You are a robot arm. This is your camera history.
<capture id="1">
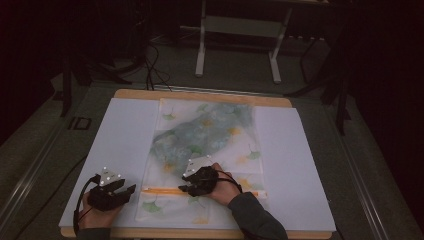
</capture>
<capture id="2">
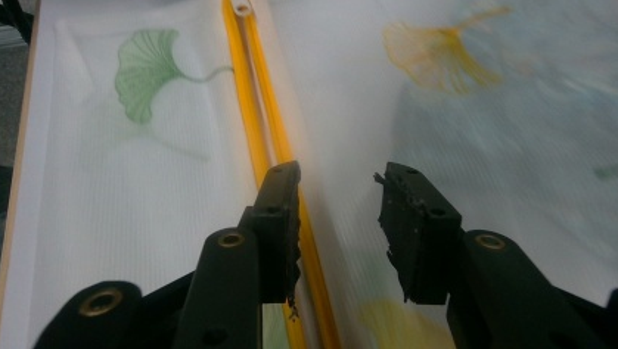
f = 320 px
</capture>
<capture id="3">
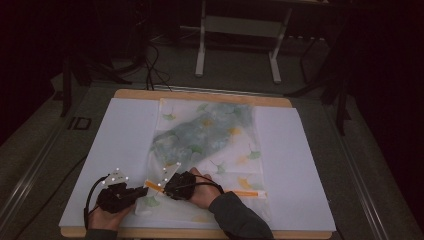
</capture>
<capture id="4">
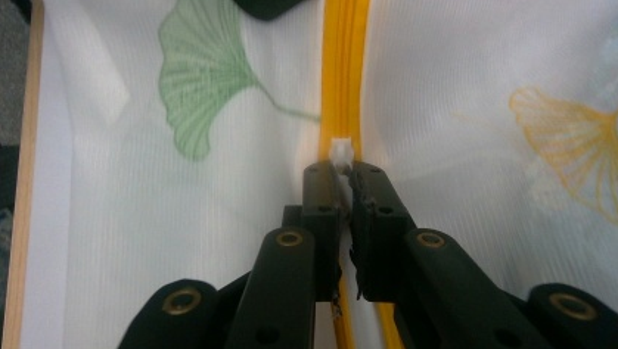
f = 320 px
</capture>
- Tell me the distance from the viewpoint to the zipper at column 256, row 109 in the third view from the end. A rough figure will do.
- 145 mm
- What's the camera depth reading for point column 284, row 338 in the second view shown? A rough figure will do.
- 93 mm
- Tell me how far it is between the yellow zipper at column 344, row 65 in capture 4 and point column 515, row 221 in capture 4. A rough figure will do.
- 93 mm
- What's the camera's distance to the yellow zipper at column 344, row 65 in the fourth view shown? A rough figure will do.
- 106 mm
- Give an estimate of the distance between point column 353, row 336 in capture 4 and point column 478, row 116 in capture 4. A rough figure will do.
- 102 mm
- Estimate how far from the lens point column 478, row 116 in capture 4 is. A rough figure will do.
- 136 mm
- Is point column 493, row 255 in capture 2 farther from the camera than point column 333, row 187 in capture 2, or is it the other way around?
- point column 333, row 187 in capture 2
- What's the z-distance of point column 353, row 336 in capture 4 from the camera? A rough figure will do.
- 97 mm
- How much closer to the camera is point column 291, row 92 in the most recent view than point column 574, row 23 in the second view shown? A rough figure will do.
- 52 mm
